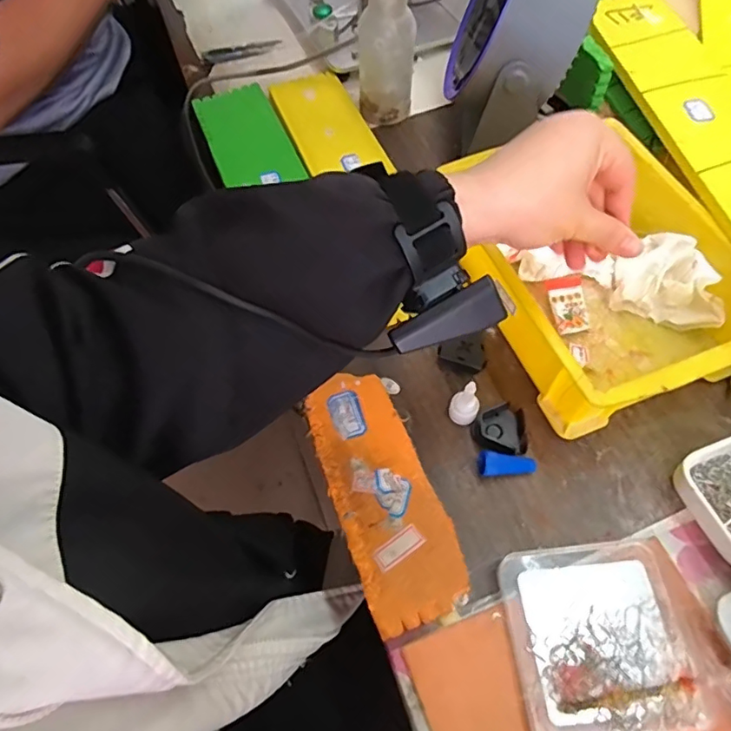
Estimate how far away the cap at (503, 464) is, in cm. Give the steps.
Endpoints: (477, 464), (536, 464)
True size ≈ 4.3 cm
Size in pixels = 536 - 477 = 59 px
Focal length ≈ 520 px
Distance = focal length × true size / size in pixels = 520 × 4.3 / 59 = 37.9 cm
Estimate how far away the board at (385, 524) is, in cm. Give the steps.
Endpoints: (344, 372), (433, 622)
True size ≈ 19.0 cm
Size in pixels = √((433 - 344)² + (622 - 372)²) = 265 px
Distance = focal length × true size / size in pixels = 520 × 19.0 / 265 = 37.3 cm
